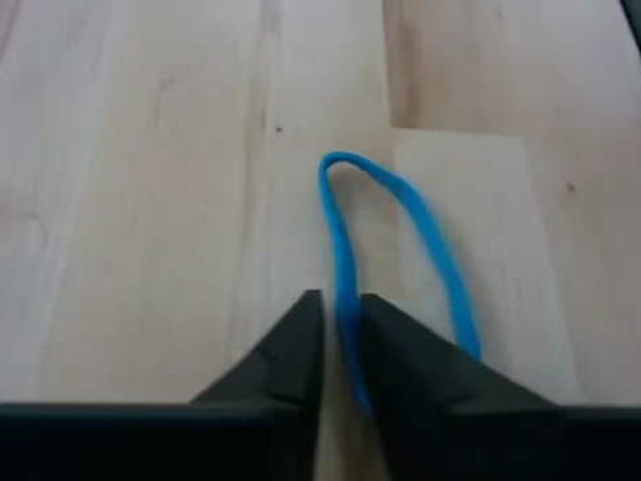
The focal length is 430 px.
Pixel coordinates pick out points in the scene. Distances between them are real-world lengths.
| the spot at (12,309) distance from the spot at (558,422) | 8 centimeters |
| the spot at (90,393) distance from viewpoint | 7 centimeters |
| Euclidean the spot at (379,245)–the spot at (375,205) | 1 centimeter |
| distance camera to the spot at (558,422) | 4 centimeters |
